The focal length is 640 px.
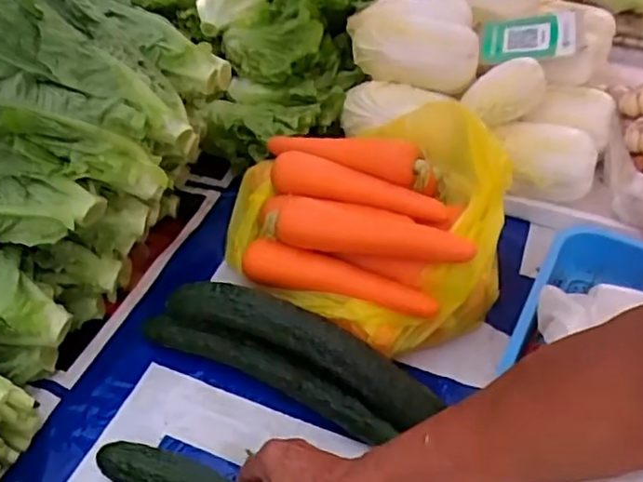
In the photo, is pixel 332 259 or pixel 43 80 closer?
pixel 43 80

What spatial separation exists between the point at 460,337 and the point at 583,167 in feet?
0.93

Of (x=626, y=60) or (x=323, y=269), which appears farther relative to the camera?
(x=626, y=60)

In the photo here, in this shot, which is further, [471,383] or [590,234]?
[590,234]

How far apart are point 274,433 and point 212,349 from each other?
0.10 m

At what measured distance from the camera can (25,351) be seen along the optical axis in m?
0.61

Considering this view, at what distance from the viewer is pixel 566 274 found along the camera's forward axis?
767 millimetres

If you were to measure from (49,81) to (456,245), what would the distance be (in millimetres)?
426

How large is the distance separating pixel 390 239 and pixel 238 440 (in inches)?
9.74

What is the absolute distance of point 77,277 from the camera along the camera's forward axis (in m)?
0.65

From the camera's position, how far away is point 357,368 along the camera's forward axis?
58.9 cm

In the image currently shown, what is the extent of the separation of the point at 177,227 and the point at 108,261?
0.18 m

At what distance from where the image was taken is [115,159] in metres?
0.59

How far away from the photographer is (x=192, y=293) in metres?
0.64

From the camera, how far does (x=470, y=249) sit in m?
0.63

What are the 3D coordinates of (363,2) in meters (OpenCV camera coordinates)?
(0.064, -0.366, 0.978)

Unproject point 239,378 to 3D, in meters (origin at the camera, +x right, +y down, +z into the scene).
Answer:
(-0.085, 0.142, 0.654)

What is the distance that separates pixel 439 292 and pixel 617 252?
0.806 ft

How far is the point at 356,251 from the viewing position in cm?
66.5

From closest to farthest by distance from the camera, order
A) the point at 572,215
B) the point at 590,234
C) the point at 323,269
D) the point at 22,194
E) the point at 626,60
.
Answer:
the point at 22,194, the point at 323,269, the point at 590,234, the point at 572,215, the point at 626,60

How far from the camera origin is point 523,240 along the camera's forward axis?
839 mm

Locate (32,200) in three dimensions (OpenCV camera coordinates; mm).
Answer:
(-262, -37, 567)

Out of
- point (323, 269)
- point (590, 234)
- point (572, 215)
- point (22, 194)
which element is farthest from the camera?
point (572, 215)
